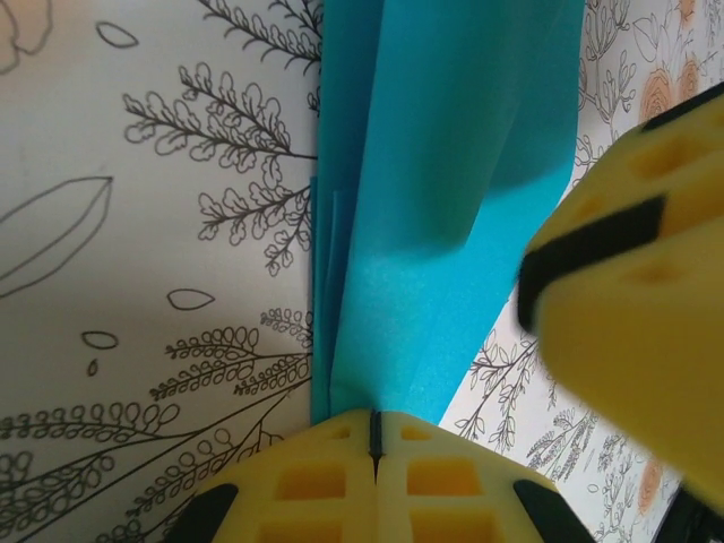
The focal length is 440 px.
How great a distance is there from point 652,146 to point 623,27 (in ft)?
0.37

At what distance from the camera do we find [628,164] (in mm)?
71

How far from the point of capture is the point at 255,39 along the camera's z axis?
0.07 m

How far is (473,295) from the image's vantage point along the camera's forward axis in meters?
0.11

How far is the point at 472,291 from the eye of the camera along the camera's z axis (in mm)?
111

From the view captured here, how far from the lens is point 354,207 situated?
0.08 metres

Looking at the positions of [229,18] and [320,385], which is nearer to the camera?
[229,18]

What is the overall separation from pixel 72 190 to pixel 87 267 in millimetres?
10

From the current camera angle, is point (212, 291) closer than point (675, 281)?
No

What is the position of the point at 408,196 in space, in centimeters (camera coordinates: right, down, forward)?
(0.8, -1.4, 8.4)

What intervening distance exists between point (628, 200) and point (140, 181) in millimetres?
68

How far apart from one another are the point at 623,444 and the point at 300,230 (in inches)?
8.35

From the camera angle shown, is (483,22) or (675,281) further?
(483,22)

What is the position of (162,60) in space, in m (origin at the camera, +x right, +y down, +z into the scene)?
(-0.028, -0.029, 0.061)

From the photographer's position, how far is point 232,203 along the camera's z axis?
7.0cm

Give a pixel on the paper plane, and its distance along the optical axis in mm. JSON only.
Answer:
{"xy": [441, 225], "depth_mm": 91}

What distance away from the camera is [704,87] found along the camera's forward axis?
0.22 metres

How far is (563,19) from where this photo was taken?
0.404ft
